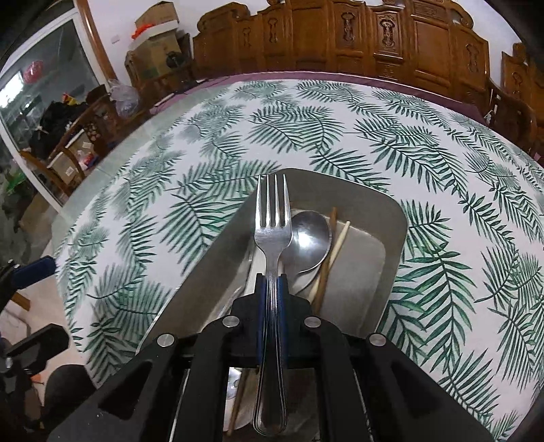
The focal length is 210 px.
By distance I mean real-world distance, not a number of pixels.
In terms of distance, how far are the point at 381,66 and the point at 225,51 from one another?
111.1cm

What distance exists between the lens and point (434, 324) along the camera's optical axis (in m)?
0.121

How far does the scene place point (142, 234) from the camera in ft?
0.818

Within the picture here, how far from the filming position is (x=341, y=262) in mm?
173

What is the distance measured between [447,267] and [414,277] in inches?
1.71

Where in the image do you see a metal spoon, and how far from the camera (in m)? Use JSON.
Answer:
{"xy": [311, 238], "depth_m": 0.160}

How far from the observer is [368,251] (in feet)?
0.567

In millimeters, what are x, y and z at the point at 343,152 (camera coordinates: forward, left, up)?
(264, -100, 107)

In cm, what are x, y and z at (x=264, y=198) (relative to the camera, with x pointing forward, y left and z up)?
(16.4, 0.5, 2.4)

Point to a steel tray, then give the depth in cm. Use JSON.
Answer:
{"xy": [367, 211], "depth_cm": 16.4}

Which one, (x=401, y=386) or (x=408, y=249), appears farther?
(x=408, y=249)

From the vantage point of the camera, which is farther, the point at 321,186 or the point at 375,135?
the point at 375,135

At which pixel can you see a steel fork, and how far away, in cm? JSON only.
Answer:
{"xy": [273, 238], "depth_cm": 14.6}

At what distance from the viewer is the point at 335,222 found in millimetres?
187

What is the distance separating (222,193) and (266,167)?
0.069 meters

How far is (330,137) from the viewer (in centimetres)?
29.0

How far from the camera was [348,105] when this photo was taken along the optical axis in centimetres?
35.2

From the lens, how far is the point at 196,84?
1274mm

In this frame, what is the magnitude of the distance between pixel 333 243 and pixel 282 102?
369 millimetres

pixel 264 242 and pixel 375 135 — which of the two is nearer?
pixel 264 242
